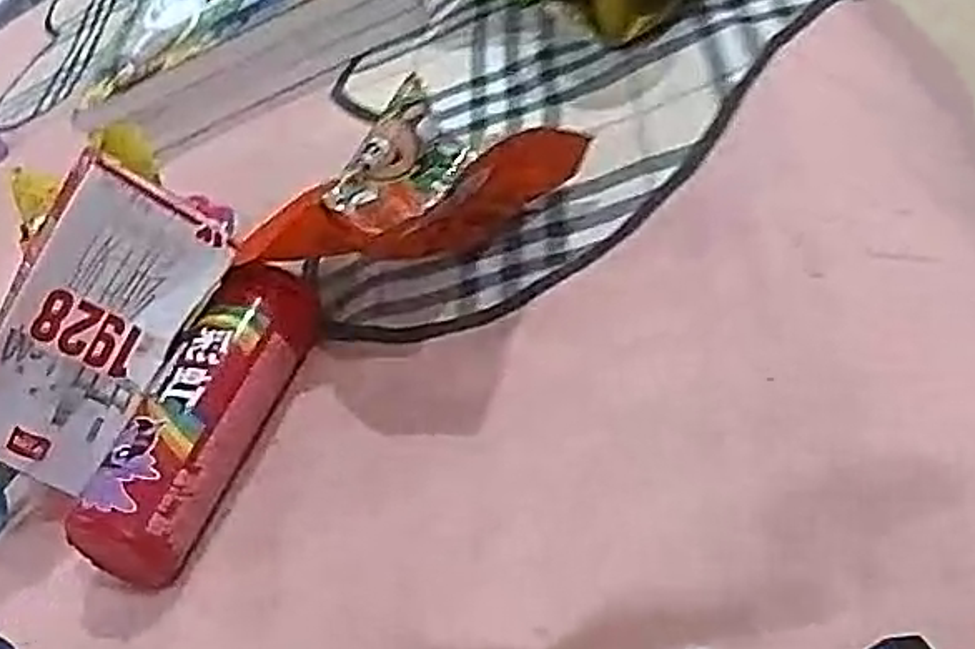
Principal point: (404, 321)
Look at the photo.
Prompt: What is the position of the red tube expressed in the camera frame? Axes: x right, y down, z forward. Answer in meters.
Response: (-0.055, 0.023, 0.244)

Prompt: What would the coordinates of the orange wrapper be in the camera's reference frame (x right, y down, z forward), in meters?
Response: (-0.001, -0.041, 0.257)

